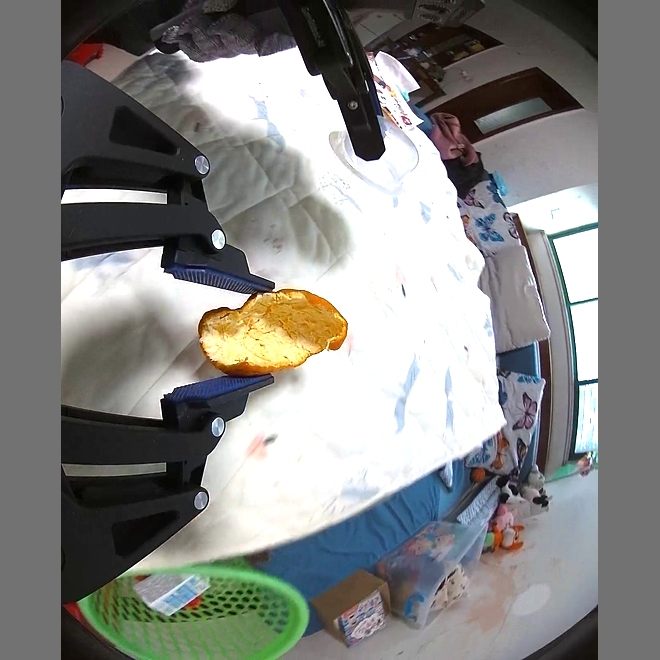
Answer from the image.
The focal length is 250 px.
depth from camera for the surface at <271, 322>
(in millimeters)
113
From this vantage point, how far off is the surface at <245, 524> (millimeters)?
127
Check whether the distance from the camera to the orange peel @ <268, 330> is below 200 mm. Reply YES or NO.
YES
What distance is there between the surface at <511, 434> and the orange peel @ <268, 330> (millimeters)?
1492
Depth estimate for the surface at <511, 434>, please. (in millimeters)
1053
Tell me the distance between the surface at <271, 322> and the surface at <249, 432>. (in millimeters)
78
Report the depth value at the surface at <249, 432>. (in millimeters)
145
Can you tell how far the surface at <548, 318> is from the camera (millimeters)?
1549
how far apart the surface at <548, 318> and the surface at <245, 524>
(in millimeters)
2361
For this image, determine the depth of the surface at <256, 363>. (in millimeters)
108
